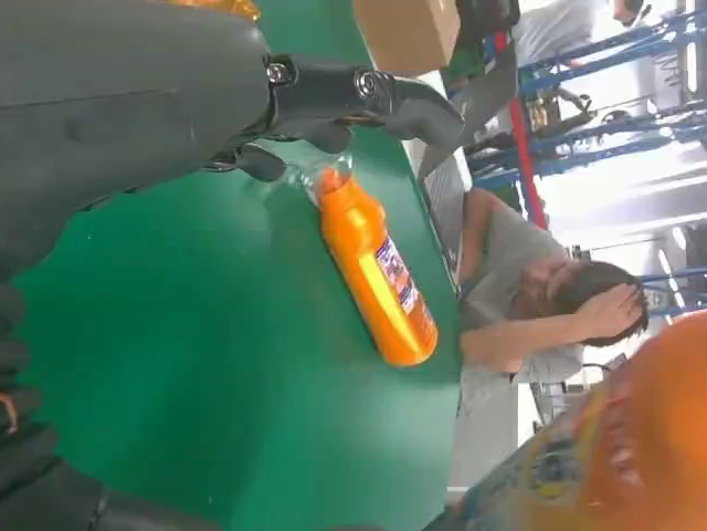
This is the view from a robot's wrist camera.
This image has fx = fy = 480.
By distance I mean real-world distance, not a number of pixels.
Judging from the image, how far is the spot at pixel (474, 270) from the spot at pixel (346, 227)?
approx. 2.5ft

what is distance between the spot at pixel (478, 207) and the spot at pixel (504, 312)
approx. 1.1ft

Along the viewing direction, how far away is the spot at pixel (504, 312)?
approx. 3.9ft

